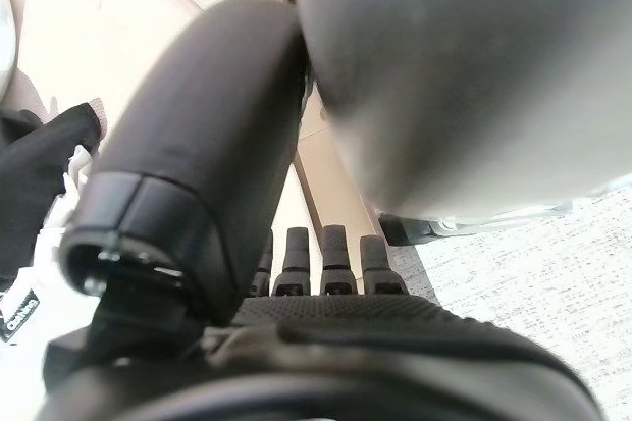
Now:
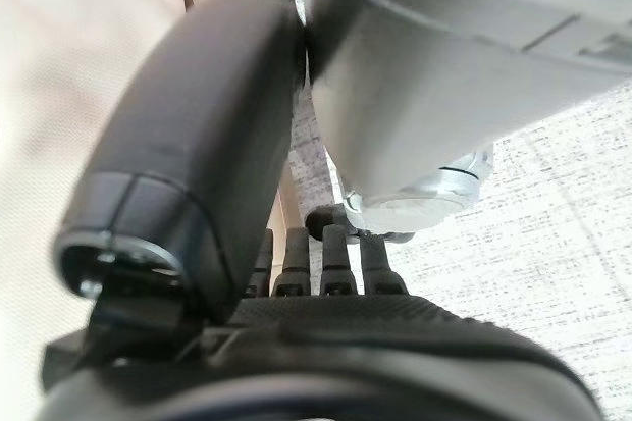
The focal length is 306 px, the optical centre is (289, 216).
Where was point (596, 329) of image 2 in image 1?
out of view
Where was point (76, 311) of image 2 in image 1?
hidden
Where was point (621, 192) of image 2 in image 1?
out of view
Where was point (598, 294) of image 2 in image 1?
out of view
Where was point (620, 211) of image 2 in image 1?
out of view
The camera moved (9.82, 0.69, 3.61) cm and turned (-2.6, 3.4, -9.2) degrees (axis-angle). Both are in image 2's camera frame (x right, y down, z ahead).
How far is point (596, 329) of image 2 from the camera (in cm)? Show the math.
Match in image 1: out of view, so can't triangulate
Estimated depth ≈ 49.0 cm
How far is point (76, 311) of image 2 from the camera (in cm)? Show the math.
Match in image 1: hidden, so can't triangulate
Estimated depth ≈ 29.6 cm
